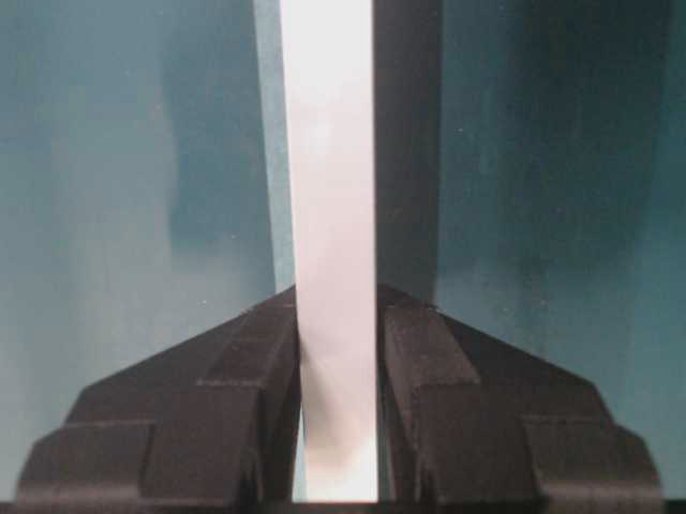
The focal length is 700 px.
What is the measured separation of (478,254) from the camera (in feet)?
0.583

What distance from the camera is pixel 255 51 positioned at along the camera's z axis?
6.46 inches

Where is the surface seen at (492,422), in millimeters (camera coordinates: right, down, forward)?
(18, 18, 81)

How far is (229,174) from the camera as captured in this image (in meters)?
0.174

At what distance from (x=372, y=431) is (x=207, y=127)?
3.30 inches

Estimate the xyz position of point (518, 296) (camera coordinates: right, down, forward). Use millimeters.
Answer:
(47, 7, 180)

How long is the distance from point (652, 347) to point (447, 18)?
10.0cm

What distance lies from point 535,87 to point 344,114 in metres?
0.067

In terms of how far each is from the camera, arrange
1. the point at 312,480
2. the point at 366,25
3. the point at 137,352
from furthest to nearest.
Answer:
the point at 137,352, the point at 312,480, the point at 366,25

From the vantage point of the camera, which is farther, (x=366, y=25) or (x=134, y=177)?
(x=134, y=177)

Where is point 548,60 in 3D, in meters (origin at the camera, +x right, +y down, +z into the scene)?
(0.049, -0.048, 0.161)

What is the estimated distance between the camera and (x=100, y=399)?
0.087 metres

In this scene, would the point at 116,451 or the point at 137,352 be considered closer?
the point at 116,451

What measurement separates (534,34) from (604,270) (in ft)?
0.201

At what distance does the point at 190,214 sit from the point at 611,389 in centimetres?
12.1

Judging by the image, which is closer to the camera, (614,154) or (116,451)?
(116,451)

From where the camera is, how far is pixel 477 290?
18.1 cm

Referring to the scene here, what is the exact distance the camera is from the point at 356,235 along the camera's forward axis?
0.408 feet

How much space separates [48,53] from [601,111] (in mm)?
132

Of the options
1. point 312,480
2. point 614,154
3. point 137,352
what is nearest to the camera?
point 312,480

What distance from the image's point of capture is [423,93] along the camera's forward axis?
16.5cm

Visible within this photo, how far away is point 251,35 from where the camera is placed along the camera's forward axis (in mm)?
163

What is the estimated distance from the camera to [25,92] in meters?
0.169
